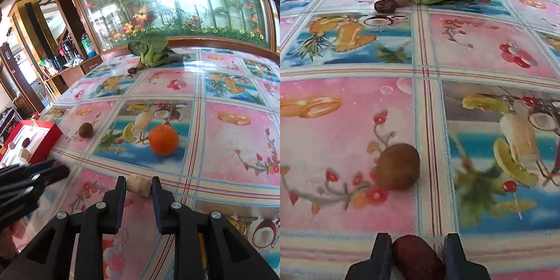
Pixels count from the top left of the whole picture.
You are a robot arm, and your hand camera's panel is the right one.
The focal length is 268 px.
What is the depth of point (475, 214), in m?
0.141
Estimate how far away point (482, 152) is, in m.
0.165
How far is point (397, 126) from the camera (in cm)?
17.2
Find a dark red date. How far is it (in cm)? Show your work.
Pixel: (418, 262)
Edges: (401, 274), (434, 250)
Apparent span = √((434 − 401)² + (274 − 250)²) = 41 px
Physical span ≈ 1.8 cm
Depth = focal length × physical span ÷ apparent span = 268 × 1.8 ÷ 41 = 11.8 cm
